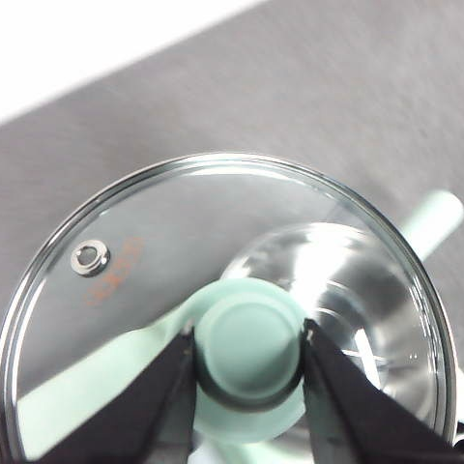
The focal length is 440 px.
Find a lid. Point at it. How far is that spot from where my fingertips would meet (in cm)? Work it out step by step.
Where the fingertips would meet: pixel (252, 337), depth ≈ 12.3 cm
Lid: pixel (101, 299), depth ≈ 16.7 cm
Ahead = object depth − fingertip depth = 16.7 − 12.3 = 4.4 cm
Right of the fingertips ≈ -5.7 cm
Down from the fingertips ≈ -0.4 cm
Distance = √(ahead² + right² + down²) = √(4.4² + (-5.7)² + (-0.4)²) = 7.2 cm
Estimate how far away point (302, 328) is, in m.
0.12
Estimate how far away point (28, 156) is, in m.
0.49
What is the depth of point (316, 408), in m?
0.10
